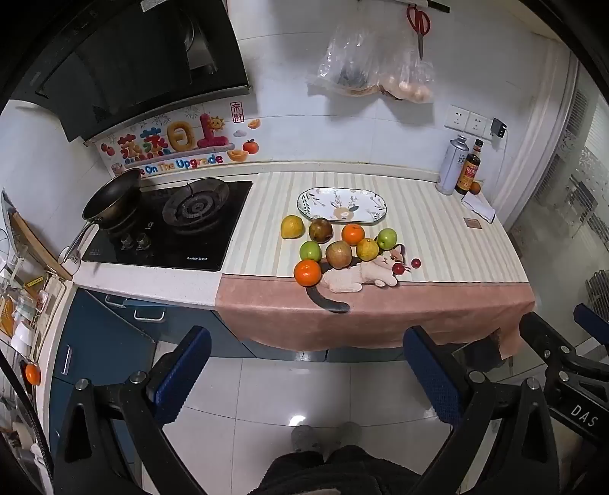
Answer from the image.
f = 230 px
how long the floral plate at pixel (333, 203) is? 28.1 centimetres.
distance from camera to the black stove at pixel (176, 227)? 68.8 centimetres.
Teleop here, how wide is the orange at pixel (307, 272) so I can set the jaws? 6.5 centimetres.
Identify whichever of the orange at pixel (307, 272) and the floral plate at pixel (333, 203) lies farther from the camera. The floral plate.
